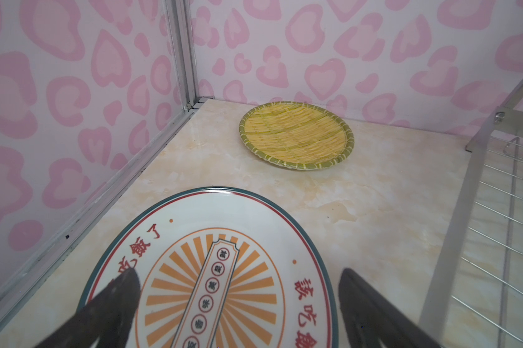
Prompt: Horizontally in the photo, is the path from the dish rack @ (484, 298) to the yellow striped plate @ (295, 134) to the right or to the left?
Response: Left

Prompt: To head to the dish rack @ (484, 298), should the yellow striped plate @ (295, 134) move down or up in the image?
Response: Down

Prompt: To be at the yellow striped plate @ (295, 134), must the dish rack @ (484, 298) go farther from the camera or closer to it?
Response: Farther

